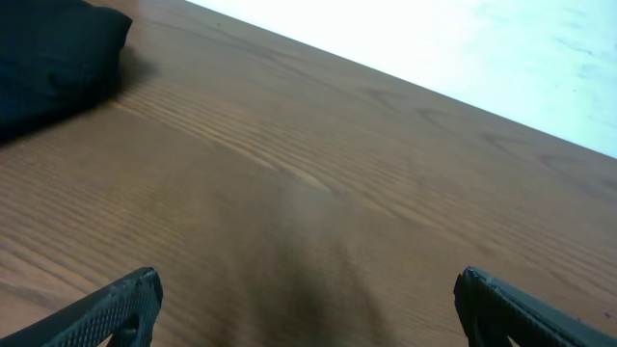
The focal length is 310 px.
Query: Distance of the black fabric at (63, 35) from the gripper fingertips? Measure in inches. No need to be exact. Answer in JSON.
Result: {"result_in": 14}
